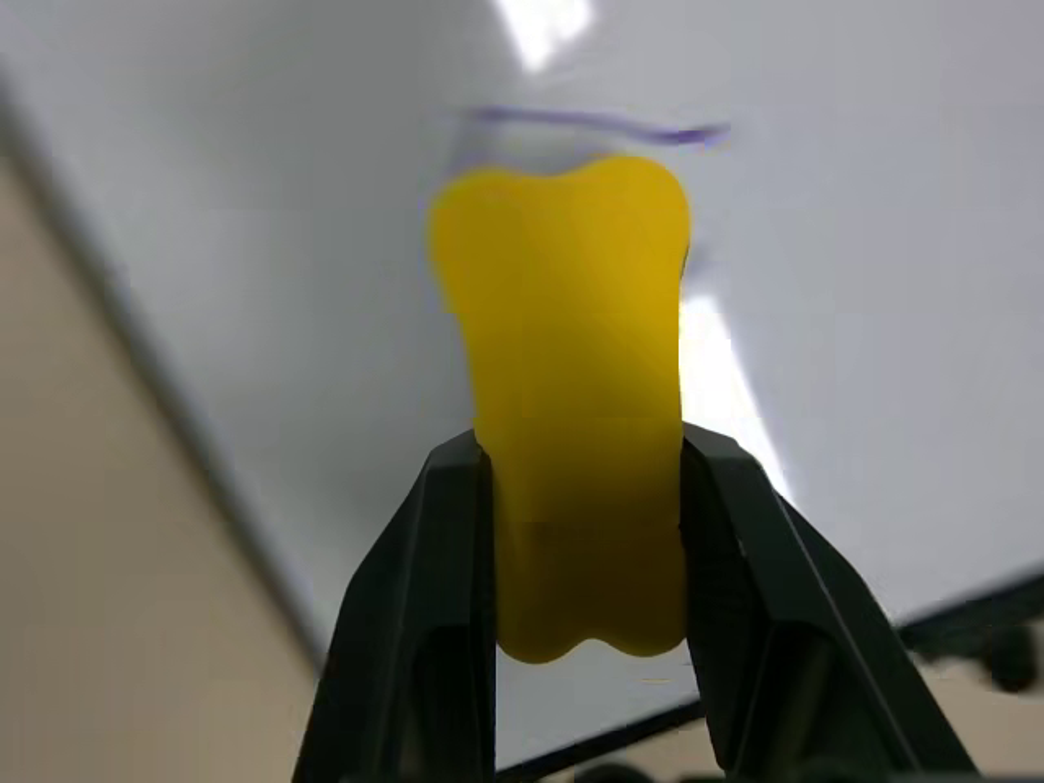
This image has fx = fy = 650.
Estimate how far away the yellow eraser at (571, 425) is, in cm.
8.2
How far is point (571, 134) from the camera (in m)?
0.105
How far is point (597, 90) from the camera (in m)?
0.103
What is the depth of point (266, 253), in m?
0.110
